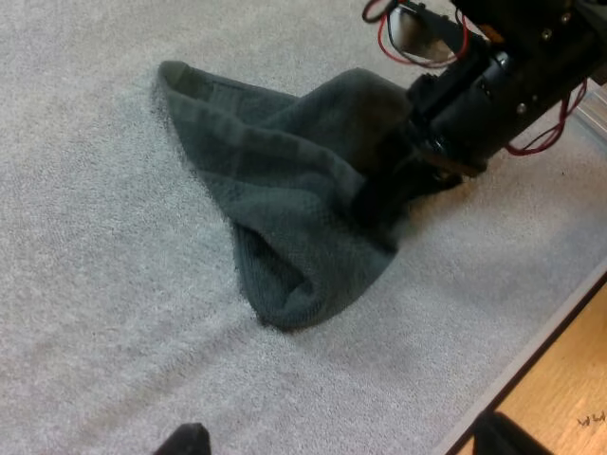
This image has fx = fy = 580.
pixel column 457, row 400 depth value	375 millimeters
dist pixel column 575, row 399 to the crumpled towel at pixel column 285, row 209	237 millimeters
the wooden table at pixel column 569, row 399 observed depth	397 millimeters
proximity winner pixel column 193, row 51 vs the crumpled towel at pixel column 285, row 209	The crumpled towel at pixel column 285, row 209
